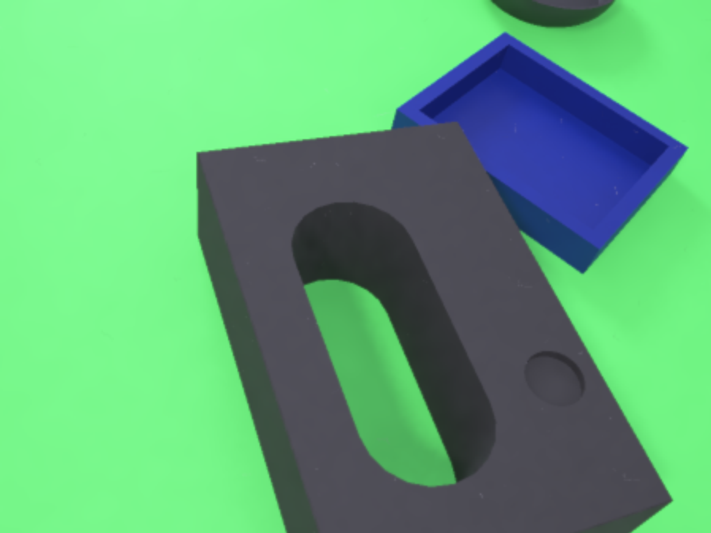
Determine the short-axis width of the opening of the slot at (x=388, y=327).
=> 1.8 inches.
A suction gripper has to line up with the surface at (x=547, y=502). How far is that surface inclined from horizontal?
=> 0 deg.
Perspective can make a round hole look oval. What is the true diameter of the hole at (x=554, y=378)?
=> 0.9 inches.
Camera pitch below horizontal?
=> 51 deg.
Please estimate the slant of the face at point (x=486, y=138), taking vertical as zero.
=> 90 deg.
